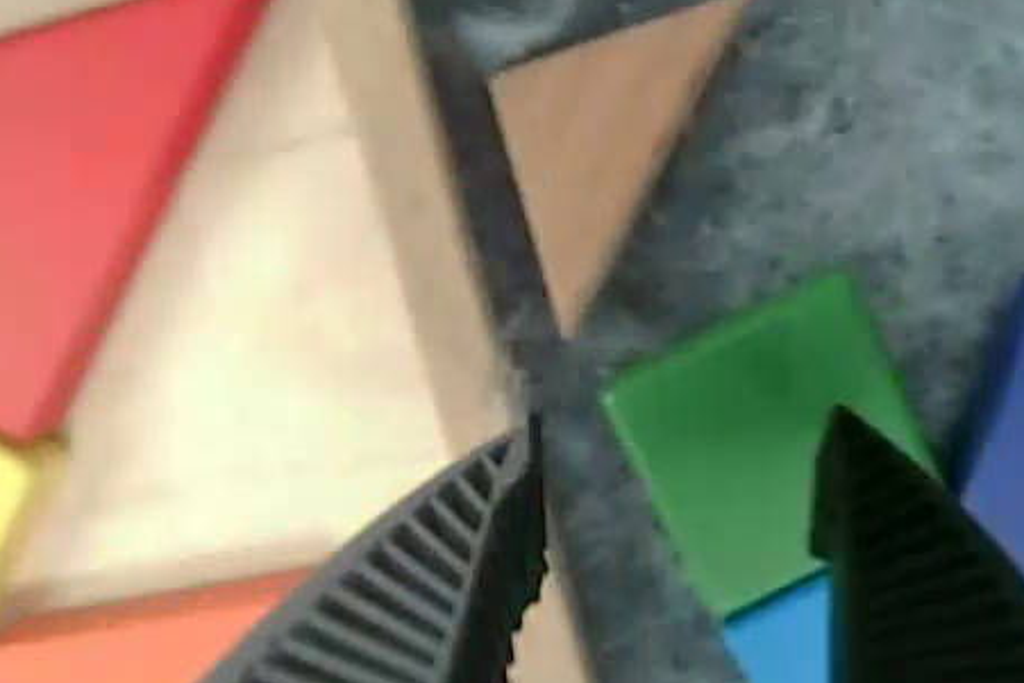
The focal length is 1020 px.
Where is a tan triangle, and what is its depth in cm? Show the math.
Pixel: (593, 112)
Edges: (493, 78), (662, 166)
Size in the image = √((662 − 493)² + (166 − 78)²) = 191 px
True size ≈ 2.4 cm
Distance = focal length × true size / size in the image = 1020 × 2.4 / 191 = 12.8 cm
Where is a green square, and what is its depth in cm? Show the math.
Pixel: (720, 418)
Edges: (655, 504), (898, 380)
Size in the image = √((898 − 655)² + (504 − 380)²) = 273 px
True size ≈ 3.5 cm
Distance = focal length × true size / size in the image = 1020 × 3.5 / 273 = 13.1 cm
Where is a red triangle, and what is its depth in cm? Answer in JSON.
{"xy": [64, 128], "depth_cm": 12.9}
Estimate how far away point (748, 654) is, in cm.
14.1
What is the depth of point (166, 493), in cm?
14.5
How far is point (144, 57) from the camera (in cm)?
12.7
